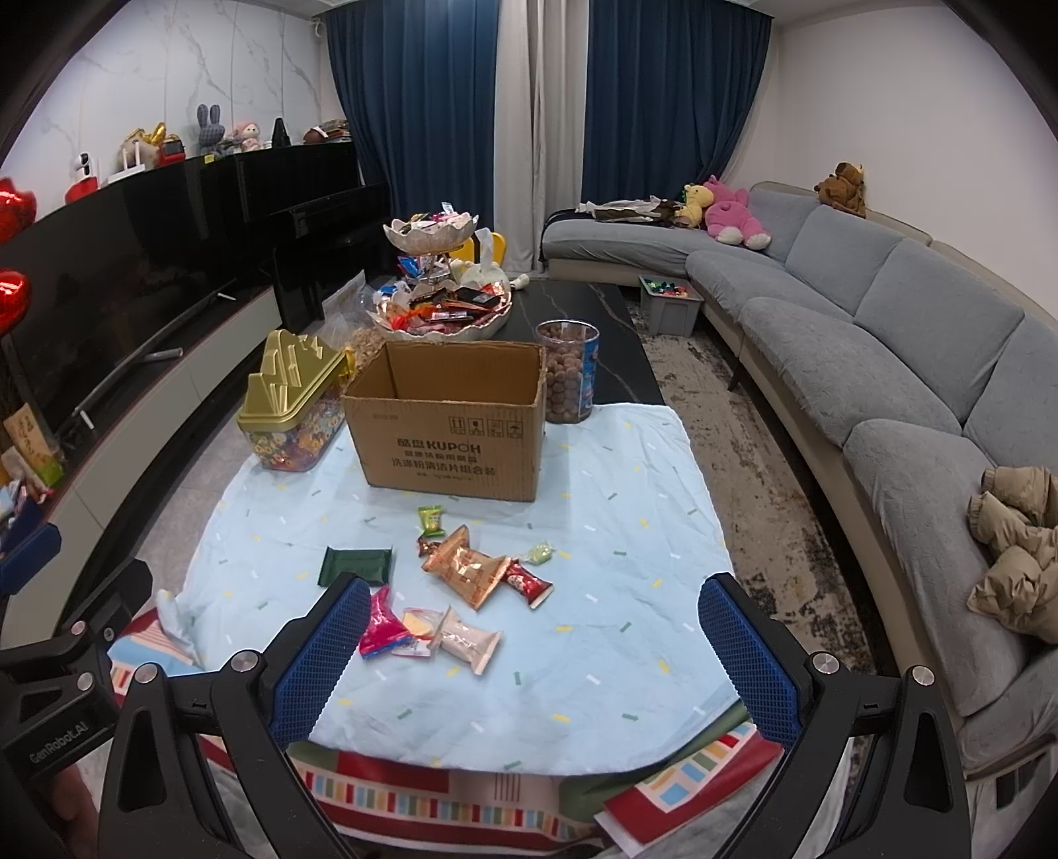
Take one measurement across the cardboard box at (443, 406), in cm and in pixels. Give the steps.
Real span ≈ 20.4 cm
Edges: (438, 493), (447, 343)
Span in pixels = √((447 - 438)² + (493 - 343)²) = 150 px
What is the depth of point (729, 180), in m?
2.166
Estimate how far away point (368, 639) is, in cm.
34.8
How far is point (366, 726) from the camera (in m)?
0.296
